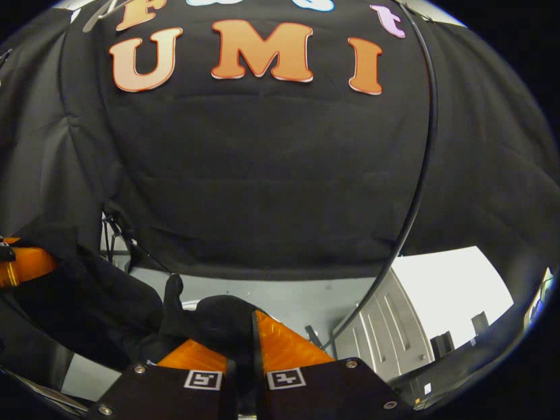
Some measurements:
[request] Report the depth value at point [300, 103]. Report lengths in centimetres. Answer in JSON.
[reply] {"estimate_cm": 69}
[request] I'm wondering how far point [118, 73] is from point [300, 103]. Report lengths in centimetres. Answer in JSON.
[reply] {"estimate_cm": 74}
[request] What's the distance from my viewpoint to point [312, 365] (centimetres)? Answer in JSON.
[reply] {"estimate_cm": 7}
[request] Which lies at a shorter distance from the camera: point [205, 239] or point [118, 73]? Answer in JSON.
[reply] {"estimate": "point [118, 73]"}
